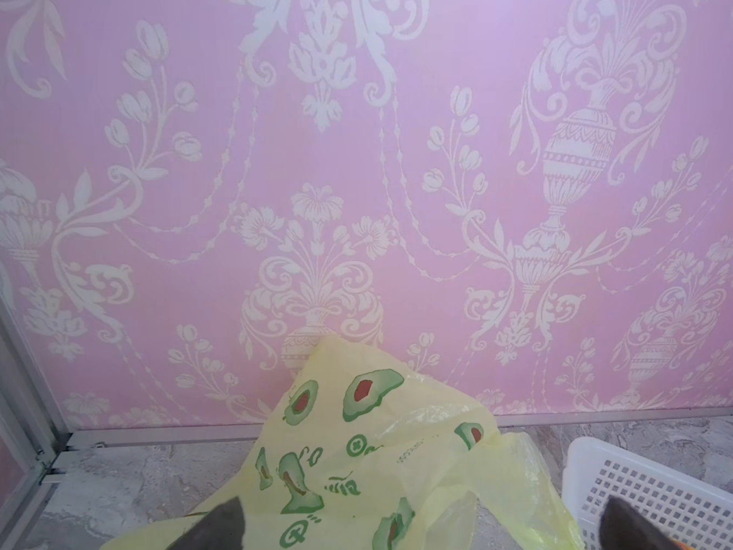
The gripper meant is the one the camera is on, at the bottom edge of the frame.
Give the along-axis distance from the fingertip plane to the plastic bag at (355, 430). -> Roughly 15.3 cm.
What direction, left or right, puts the gripper in line with the plastic bag? -> Left.
